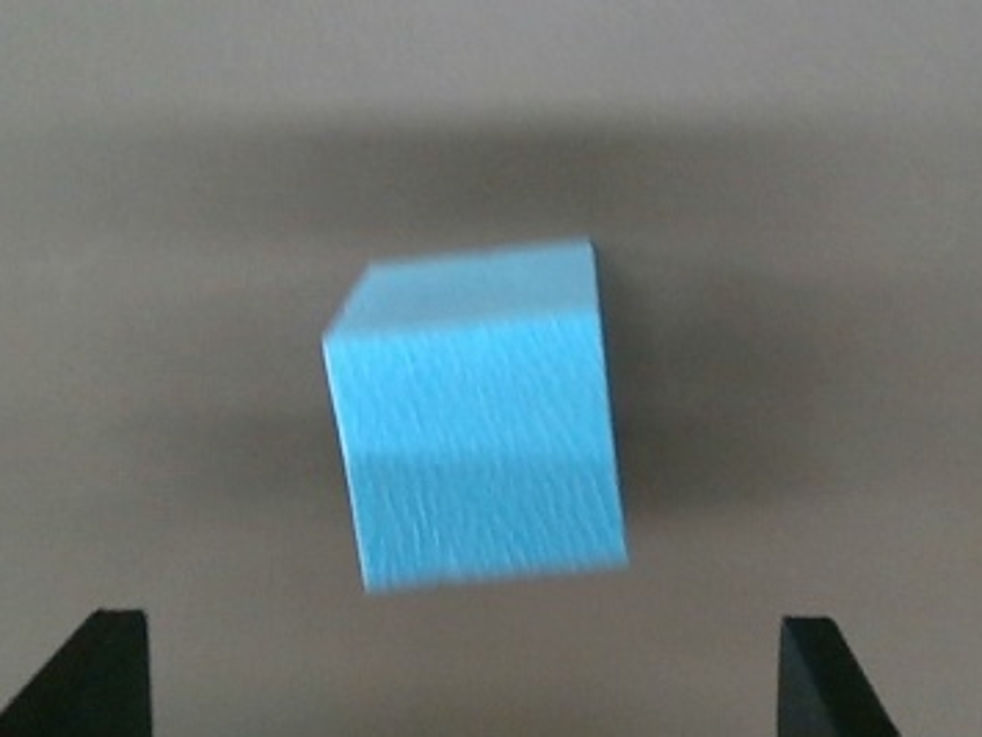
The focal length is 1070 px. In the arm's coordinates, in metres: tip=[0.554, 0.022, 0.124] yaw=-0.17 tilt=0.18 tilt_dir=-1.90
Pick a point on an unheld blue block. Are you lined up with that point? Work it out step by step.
Unheld blue block: at (462, 360)
Where the gripper would land: (495, 439)
Gap right in the image: about -0.007 m
Gap up in the image: about 0.018 m
Image right, in the arm's axes = (cos(yaw), sin(yaw)) = (cos(-0.17), sin(-0.17)) = (0.986, -0.169)
Image up, in the arm's axes = (-sin(yaw), cos(yaw)) = (0.169, 0.986)
Move = gap right * image right + gap up * image up = -0.007 * (0.986, -0.169) + 0.018 * (0.169, 0.986) = (-0.004, 0.019) m
Target = tip + move = (0.554, 0.022) + (-0.004, 0.019) = (0.550, 0.041) m
Length of the move = sqrt((-0.004)^2 + 0.019^2) = 0.019 m
Lined up (within 0.02 m)? 0.019 < 0.02, so yes
